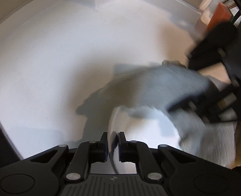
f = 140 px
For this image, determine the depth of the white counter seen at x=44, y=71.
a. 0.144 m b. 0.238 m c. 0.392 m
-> b.
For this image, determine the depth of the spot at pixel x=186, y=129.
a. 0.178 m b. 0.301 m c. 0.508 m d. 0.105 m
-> a.
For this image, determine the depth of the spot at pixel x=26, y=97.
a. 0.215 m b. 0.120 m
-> a.
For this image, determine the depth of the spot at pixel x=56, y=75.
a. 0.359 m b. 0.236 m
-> b.
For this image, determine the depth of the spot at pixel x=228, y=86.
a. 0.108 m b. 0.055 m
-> a.
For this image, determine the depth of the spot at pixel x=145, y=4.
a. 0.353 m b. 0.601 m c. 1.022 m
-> a.
